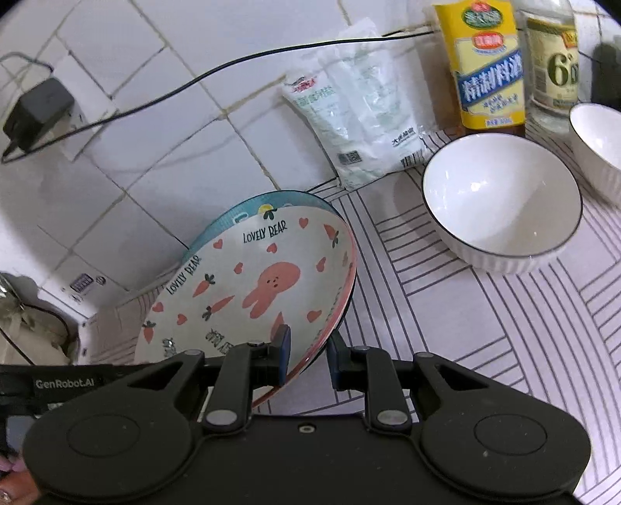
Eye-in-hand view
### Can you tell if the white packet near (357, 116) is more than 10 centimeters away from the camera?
yep

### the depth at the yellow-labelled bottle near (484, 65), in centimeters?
16.1 centimeters

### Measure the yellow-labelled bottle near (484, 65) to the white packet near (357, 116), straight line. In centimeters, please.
12.8 centimeters

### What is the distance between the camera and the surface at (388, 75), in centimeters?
20.1 centimeters

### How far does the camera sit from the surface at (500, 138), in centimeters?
16.9 centimeters

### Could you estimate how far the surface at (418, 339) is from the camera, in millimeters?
187 millimeters

